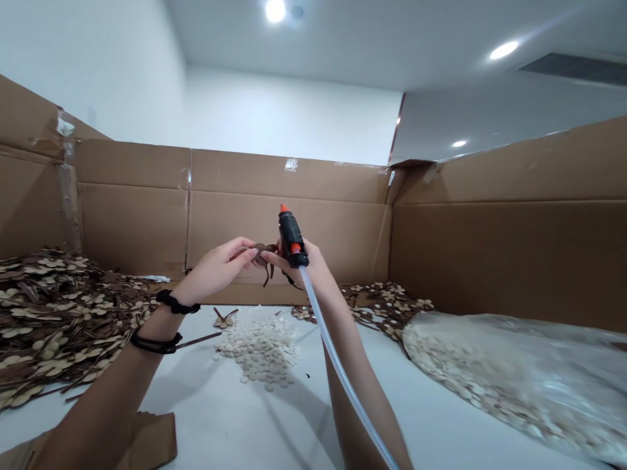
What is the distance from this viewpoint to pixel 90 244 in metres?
0.513

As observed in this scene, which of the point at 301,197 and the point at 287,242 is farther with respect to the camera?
the point at 301,197

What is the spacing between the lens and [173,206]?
595mm

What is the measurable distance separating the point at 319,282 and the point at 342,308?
46mm

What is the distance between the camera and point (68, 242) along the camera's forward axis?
46.3 centimetres

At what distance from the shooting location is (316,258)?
0.275 meters

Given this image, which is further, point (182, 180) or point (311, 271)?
point (182, 180)

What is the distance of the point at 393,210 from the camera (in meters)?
0.883

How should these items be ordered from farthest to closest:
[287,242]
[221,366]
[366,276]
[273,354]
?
[366,276] → [273,354] → [221,366] → [287,242]

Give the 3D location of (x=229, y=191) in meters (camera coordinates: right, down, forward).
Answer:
(-0.283, -0.200, 0.653)

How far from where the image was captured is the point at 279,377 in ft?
1.161

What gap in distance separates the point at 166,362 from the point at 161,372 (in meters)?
0.025

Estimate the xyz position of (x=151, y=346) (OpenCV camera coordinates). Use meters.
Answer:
(-0.165, 0.155, 0.177)

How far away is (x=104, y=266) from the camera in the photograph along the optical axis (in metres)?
0.549

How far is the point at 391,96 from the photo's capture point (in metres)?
2.029

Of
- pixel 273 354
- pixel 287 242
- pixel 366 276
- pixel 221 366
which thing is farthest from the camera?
pixel 366 276

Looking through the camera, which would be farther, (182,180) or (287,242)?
(182,180)

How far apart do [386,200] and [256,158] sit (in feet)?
1.703

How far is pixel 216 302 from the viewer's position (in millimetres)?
554

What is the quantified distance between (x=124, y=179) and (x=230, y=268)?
0.639 metres

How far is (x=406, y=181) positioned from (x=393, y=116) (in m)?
1.796

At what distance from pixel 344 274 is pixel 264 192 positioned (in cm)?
54.3

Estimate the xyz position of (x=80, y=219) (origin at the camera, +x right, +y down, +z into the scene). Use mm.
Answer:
(-739, -68, 486)
